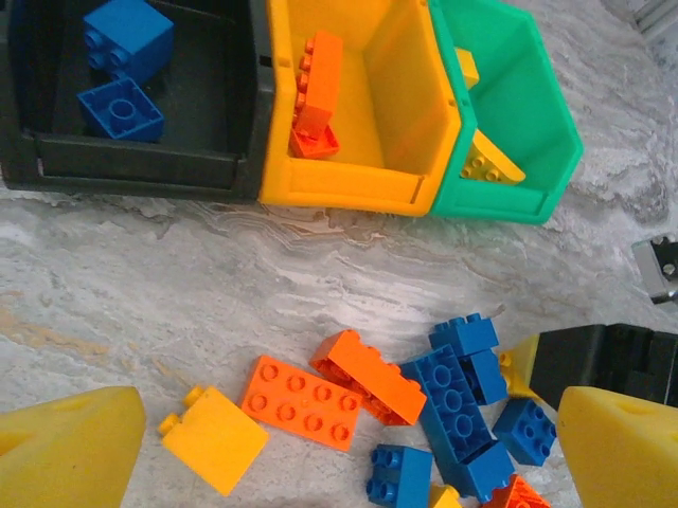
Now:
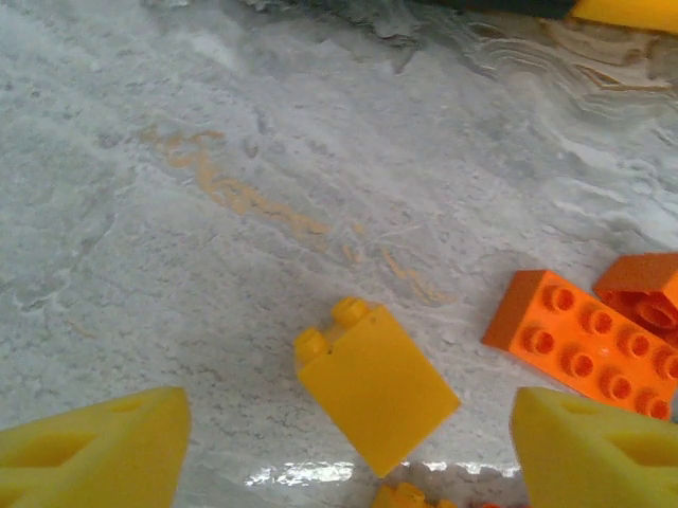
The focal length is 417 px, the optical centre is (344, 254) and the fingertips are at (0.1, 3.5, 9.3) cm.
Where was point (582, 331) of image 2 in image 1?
[286, 391]
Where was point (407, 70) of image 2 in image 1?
[166, 236]
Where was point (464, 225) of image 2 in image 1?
[213, 334]
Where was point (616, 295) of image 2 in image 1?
[321, 364]
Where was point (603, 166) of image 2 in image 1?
[307, 283]
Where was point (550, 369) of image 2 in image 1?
[267, 419]
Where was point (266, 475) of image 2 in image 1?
out of view
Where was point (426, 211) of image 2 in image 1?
[185, 327]
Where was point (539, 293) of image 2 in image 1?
[258, 371]
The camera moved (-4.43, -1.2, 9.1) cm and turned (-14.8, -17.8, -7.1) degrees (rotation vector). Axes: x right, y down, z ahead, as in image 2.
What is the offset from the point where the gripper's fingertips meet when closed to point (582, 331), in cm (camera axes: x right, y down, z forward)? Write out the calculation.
Same point in image 1: (286, 391)
Lens distortion: small
Corrected for the turn = (286, 391) rotated by (14.8, 17.8, 7.1) degrees = (407, 278)
Disparity in x = 407 - 582 = -175 px
Pixels from centre = 407 - 344 = 63 px
Depth = (focal length × move right - pixels from centre × move ahead) / disparity = (417 × (-4.43) - 63 × 9.1) / (-175) = (-1847.31 - 573.3) / (-175) = -2420.61 / (-175) = 13.8 cm
Right of the camera = (x - centre x) × depth / focal length = (582 - 344) × 13.8 / 417 = 7.9 cm
Down from the camera = (y - centre y) × depth / focal length = (331 - 254) × 13.8 / 417 = 2.5 cm
From the fingertips = (right, down, depth) - fingertips = (7.9, 2.5, 13.8) - (0.1, 3.5, 9.3) = (7.8, -1.0, 4.5) cm
Would the fingertips close on that exact spot? no
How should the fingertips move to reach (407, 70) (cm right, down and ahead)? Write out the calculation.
Same point in image 1: (166, 236)
Lens distortion: small
Corrected for the turn = (166, 236) rotated by (14.8, 17.8, 7.1) degrees = (311, 116)
Disparity in x = 311 - 407 = -96 px
Pixels from centre = 311 - 344 = -33 px
Depth = (focal length × move right - pixels from centre × move ahead) / disparity = (417 × (-4.43) - (-33) × 9.1) / (-96) = (-1847.31 - (-300.3)) / (-96) = -1547.01 / (-96) = 16.1 cm
Right of the camera = (x - centre x) × depth / focal length = (407 - 344) × 16.1 / 417 = 2.4 cm
Down from the camera = (y - centre y) × depth / focal length = (70 - 254) × 16.1 / 417 = -7.1 cm
From the fingertips = (right, down, depth) - fingertips = (2.4, -7.1, 16.1) - (0.1, 3.5, 9.3) = (2.3, -10.6, 6.8) cm
Would the fingertips close on that exact spot? no
